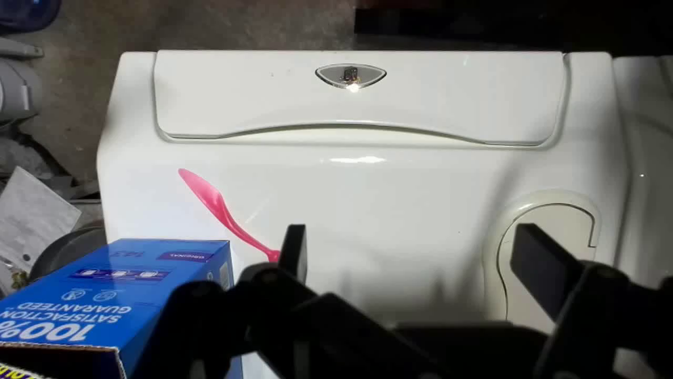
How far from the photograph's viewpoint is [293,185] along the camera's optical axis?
0.510m

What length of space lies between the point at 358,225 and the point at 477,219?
6.11 inches

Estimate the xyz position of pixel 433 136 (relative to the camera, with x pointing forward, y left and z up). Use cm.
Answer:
(49.7, -12.3, 7.1)

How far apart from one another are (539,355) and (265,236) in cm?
46.8

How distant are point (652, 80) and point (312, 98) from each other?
44.0 cm

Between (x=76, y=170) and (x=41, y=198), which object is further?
(x=76, y=170)

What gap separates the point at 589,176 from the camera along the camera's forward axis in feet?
1.584

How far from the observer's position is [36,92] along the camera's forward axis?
1.470 m

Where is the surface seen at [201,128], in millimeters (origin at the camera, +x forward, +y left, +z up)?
(515, 182, 84)

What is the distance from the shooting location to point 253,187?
515mm

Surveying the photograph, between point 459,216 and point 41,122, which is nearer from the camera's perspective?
point 459,216

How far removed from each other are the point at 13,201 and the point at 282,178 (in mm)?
1051

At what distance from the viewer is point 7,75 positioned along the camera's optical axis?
135.4 centimetres

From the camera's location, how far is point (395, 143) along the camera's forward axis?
49.6 centimetres

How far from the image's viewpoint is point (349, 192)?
50.8 cm

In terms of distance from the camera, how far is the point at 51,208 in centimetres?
110.2

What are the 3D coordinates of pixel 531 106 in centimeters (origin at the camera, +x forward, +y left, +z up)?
(49.9, -25.0, 11.0)

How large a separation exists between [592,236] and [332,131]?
0.358 meters

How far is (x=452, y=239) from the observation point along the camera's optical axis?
51.2 centimetres

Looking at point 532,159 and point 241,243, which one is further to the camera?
point 241,243

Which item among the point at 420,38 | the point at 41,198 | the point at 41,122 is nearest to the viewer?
the point at 41,198

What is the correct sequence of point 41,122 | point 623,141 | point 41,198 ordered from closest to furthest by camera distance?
point 623,141
point 41,198
point 41,122

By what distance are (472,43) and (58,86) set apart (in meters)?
1.544
